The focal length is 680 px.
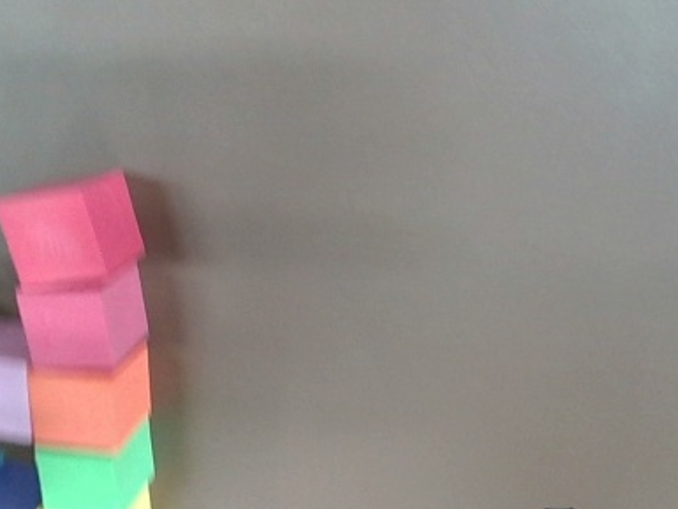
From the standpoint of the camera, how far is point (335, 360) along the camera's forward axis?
1.680 feet

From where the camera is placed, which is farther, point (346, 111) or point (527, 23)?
point (346, 111)

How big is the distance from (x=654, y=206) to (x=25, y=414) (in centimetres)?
45.6

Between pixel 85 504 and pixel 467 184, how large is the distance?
0.364 meters

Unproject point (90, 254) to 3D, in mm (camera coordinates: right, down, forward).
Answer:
(-157, 0, 444)

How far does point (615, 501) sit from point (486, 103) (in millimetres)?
324

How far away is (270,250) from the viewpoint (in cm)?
49.3

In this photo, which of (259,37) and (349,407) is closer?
(259,37)

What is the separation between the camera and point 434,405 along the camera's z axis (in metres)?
0.511

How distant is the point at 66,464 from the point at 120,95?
26.5cm

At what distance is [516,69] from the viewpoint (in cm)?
42.7

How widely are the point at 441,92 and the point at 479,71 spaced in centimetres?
2.8

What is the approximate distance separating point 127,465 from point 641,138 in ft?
1.420

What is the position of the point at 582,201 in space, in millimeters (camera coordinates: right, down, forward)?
(163, -35, 446)

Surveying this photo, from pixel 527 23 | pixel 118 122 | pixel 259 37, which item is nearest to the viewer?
pixel 527 23

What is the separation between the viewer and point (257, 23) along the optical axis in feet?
1.462

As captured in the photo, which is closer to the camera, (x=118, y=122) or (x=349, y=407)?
(x=118, y=122)

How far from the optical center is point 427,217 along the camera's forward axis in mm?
467

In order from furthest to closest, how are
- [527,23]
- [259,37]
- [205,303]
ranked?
[205,303], [259,37], [527,23]

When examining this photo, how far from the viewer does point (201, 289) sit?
1.676 feet

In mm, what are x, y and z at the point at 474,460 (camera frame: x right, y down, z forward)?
(106, 161, 520)

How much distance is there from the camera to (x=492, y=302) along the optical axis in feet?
1.567

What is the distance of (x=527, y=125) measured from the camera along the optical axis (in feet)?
1.434
